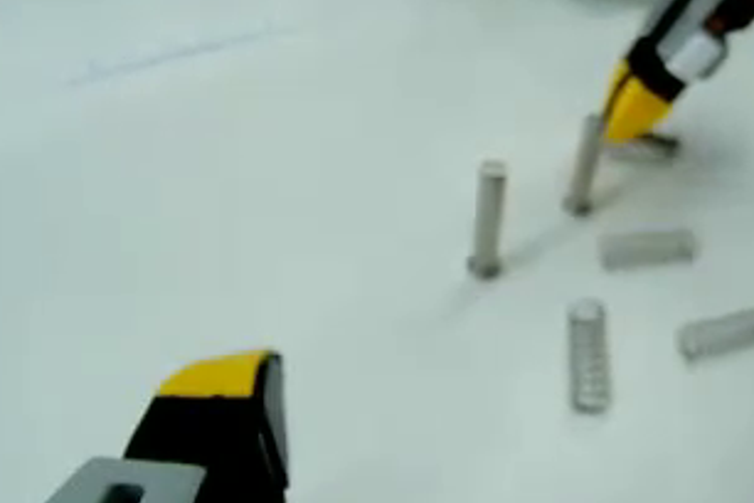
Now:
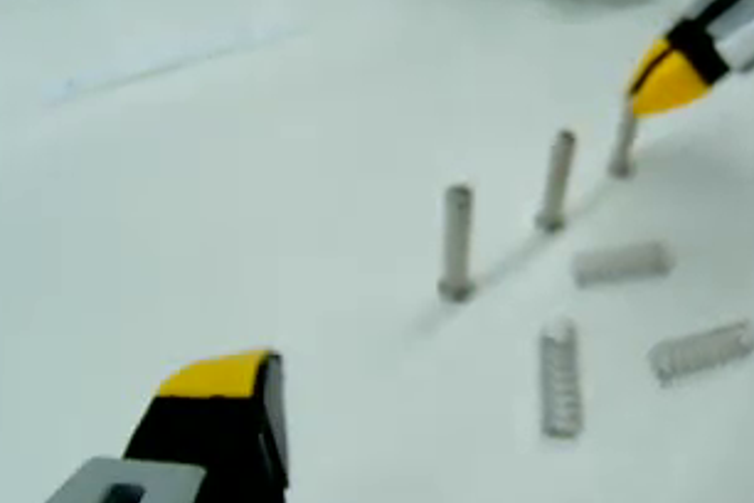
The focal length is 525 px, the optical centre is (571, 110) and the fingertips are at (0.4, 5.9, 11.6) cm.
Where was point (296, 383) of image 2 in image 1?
[300, 380]
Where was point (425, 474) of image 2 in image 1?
[450, 451]
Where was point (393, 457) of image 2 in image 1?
[417, 434]
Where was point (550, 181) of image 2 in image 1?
[579, 166]
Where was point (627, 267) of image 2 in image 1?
[654, 251]
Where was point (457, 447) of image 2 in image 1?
[483, 423]
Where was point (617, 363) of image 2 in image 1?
[645, 343]
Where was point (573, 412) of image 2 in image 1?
[601, 389]
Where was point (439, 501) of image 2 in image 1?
[464, 478]
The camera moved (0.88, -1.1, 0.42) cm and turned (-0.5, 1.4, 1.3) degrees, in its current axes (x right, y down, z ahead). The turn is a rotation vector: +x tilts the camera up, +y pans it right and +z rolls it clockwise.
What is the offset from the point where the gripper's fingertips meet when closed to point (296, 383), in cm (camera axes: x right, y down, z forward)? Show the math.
In image 1: (300, 380)
Lens distortion: too large to triangulate
Estimated depth ≈ 16.6 cm
Right of the camera ≈ -10.8 cm
Down from the camera ≈ 10.8 cm
From the fingertips = (right, down, depth) - fingertips = (-10.8, 10.8, 16.6) - (0.4, 5.9, 11.6) = (-11.2, 4.9, 5.0) cm
Between the fingers? no
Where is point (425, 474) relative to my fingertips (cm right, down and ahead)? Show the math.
In image 1: (450, 451)
Lens distortion: too large to triangulate
Estimated depth ≈ 14.6 cm
Right of the camera ≈ -5.1 cm
Down from the camera ≈ 12.7 cm
From the fingertips = (right, down, depth) - fingertips = (-5.1, 12.7, 14.6) - (0.4, 5.9, 11.6) = (-5.5, 6.8, 3.0) cm
Between the fingers? no
